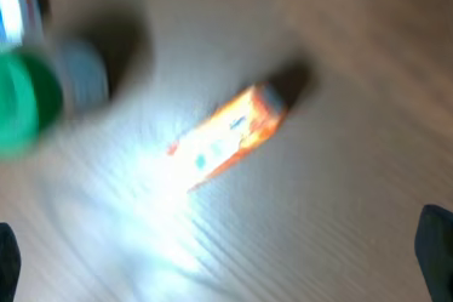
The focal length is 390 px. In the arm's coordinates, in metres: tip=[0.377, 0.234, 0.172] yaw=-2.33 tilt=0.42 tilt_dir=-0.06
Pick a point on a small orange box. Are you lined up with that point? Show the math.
Small orange box: at (241, 125)
Spot straight below the gripper: (281, 126)
Gap right in the image: about -0.017 m
Gap up in the image: about 0.008 m
Image right, in the arm's axes = (cos(yaw), sin(yaw)) = (cos(-2.33), sin(-2.33)) = (-0.688, -0.725)
Image up, in the arm's axes = (-sin(yaw), cos(yaw)) = (0.725, -0.688)
Move = gap right * image right + gap up * image up = -0.017 * (-0.688, -0.725) + 0.008 * (0.725, -0.688) = (0.017, 0.007) m
Target = tip + move = (0.377, 0.234) + (0.017, 0.007) = (0.394, 0.241) m
Distance to move = sqrt(0.017^2 + 0.007^2) = 0.018 m
Lined up (within 0.02 m)? 0.018 < 0.02, so yes
